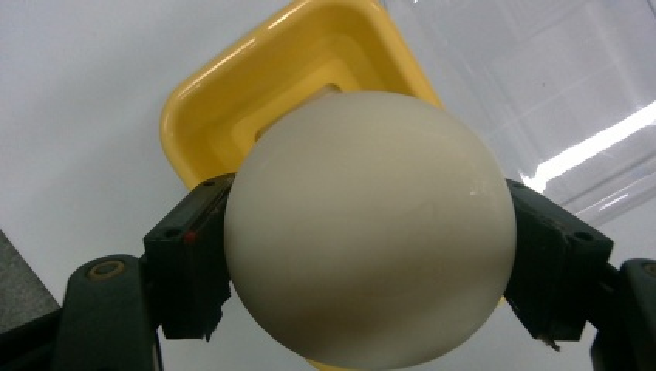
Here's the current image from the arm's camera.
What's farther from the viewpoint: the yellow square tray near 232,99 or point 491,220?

The more distant is the yellow square tray near 232,99.

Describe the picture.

A black gripper holds a smooth, round, off-white object above a yellow container, with a clear plastic container beside it on a white surface.

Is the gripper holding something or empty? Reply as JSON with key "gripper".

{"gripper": "holding something"}

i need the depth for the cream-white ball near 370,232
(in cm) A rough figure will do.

About 7 cm from the camera.

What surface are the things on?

A plain white surface

